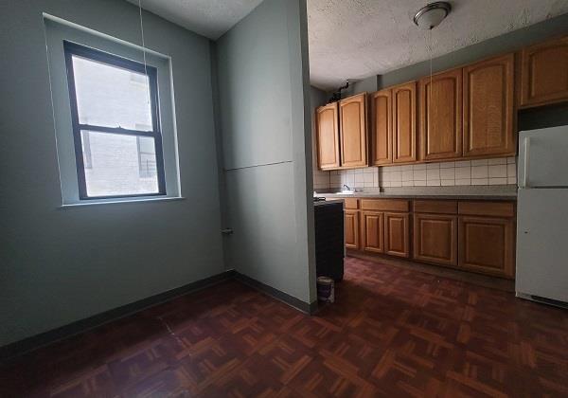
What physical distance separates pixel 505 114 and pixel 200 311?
11.7ft

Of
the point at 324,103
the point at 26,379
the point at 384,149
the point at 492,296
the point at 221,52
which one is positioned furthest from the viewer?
the point at 324,103

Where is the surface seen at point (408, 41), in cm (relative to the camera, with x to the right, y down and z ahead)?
(141, -179, 264)

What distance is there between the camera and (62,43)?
5.91 ft

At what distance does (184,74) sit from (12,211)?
5.85 feet

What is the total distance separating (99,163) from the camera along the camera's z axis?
201cm

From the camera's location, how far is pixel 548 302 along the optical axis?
1.95m

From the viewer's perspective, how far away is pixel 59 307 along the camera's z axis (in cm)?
175

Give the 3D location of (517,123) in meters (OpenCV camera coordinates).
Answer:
(2.47, -0.80, 2.46)

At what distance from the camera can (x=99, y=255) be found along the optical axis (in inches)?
75.9

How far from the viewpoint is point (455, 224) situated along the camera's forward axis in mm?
2506

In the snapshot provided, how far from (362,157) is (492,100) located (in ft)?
4.91

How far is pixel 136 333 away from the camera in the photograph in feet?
5.95

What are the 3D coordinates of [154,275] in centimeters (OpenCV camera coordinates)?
(-124, 73, 223)

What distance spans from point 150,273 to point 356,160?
298cm

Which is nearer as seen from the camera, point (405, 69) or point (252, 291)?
point (252, 291)

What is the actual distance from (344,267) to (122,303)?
2303mm

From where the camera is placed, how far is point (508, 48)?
8.43 ft

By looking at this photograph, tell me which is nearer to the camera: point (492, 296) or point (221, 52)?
point (492, 296)

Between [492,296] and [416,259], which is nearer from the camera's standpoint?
[492,296]

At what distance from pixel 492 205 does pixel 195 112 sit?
3.16 m

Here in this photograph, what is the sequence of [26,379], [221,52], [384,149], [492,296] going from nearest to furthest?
[26,379] < [492,296] < [221,52] < [384,149]

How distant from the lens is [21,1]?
1.59 metres
